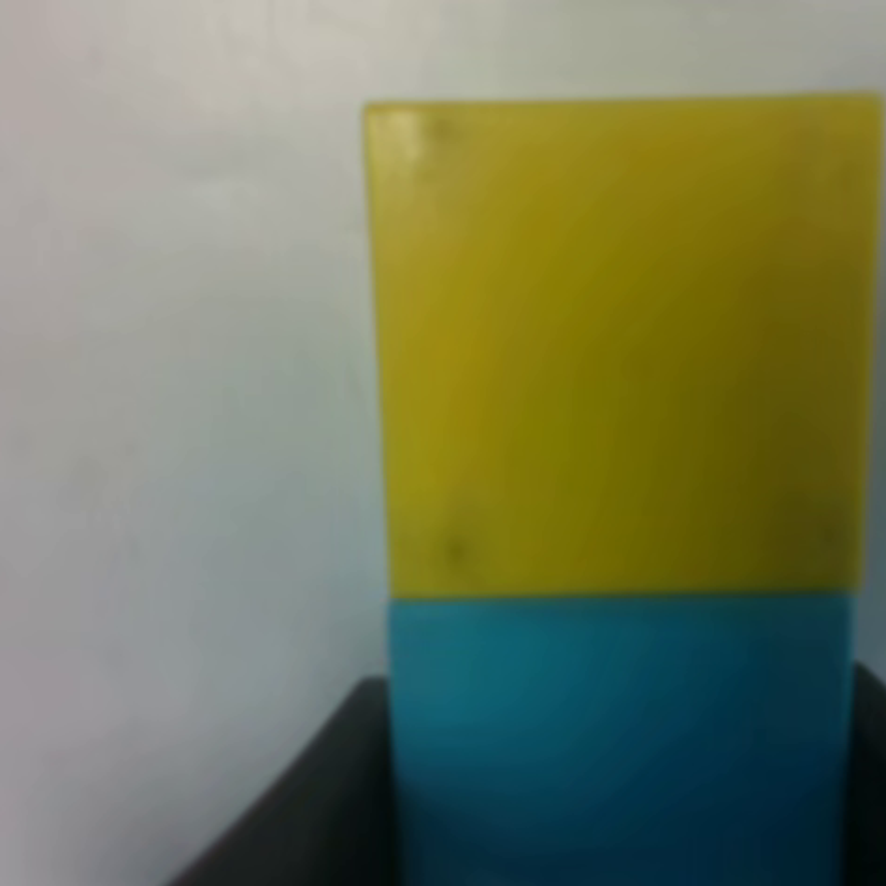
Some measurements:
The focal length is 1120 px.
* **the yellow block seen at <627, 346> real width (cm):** 4.2
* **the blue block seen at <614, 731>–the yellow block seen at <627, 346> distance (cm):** 3.6
